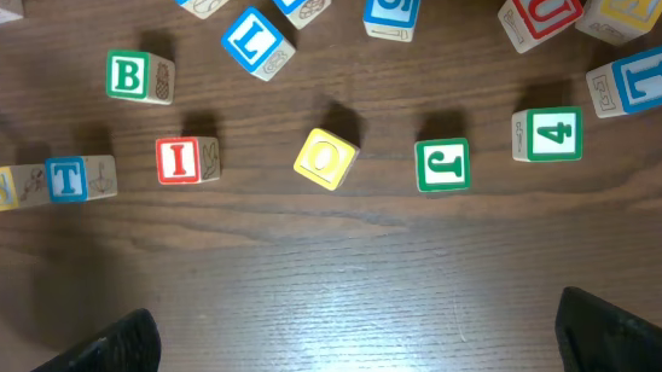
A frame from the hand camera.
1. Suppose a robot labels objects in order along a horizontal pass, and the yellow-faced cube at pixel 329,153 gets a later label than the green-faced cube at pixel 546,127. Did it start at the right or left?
right
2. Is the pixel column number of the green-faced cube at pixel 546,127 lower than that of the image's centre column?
no
